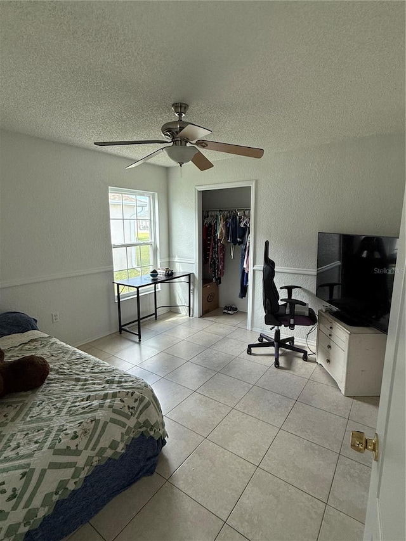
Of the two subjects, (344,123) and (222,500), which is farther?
(344,123)

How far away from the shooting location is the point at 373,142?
2717mm

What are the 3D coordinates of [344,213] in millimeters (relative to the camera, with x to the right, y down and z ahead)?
(1562, -632, 2967)

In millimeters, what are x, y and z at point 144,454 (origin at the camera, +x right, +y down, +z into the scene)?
(-351, 1111, 1619)

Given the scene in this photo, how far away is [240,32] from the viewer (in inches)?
50.1

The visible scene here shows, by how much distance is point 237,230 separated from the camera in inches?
161

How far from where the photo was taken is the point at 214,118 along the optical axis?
2.30 metres

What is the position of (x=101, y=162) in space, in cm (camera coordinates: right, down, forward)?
(-130, -139, 343)

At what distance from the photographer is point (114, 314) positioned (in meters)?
3.78

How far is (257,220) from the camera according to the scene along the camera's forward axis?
3582 mm

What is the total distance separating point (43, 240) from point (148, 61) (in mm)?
2212

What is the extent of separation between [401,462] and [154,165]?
4298mm

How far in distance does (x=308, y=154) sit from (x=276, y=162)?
379 mm

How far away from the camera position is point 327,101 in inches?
76.4

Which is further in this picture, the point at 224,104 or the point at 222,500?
the point at 224,104

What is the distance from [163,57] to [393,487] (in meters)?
1.97

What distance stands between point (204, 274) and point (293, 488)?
360 centimetres

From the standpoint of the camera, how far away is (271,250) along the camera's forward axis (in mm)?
3533

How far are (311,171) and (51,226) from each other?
9.96 ft

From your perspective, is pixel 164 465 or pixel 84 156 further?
pixel 84 156

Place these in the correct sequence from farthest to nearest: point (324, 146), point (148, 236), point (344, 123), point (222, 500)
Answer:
point (148, 236), point (324, 146), point (344, 123), point (222, 500)

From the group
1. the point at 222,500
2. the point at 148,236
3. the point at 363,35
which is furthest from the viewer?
the point at 148,236

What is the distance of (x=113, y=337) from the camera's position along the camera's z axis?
364 centimetres
